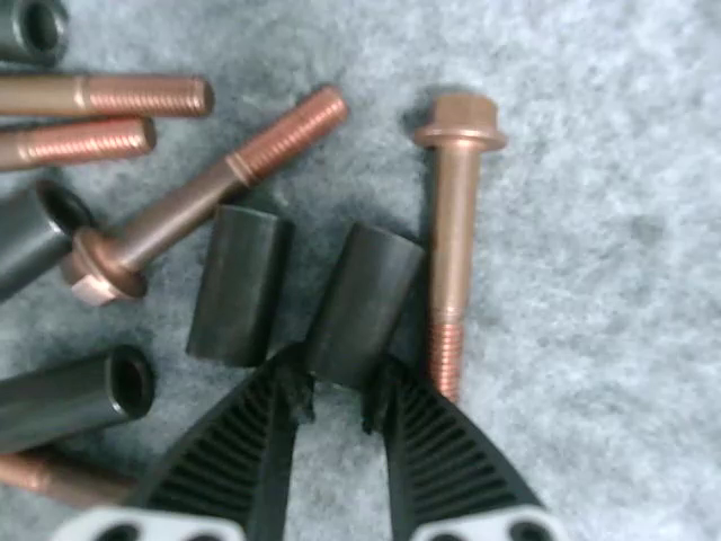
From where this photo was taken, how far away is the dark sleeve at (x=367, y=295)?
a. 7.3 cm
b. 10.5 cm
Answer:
b. 10.5 cm
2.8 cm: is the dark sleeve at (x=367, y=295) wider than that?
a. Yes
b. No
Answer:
b. No
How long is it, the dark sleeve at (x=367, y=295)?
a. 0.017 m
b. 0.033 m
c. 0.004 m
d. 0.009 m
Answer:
b. 0.033 m
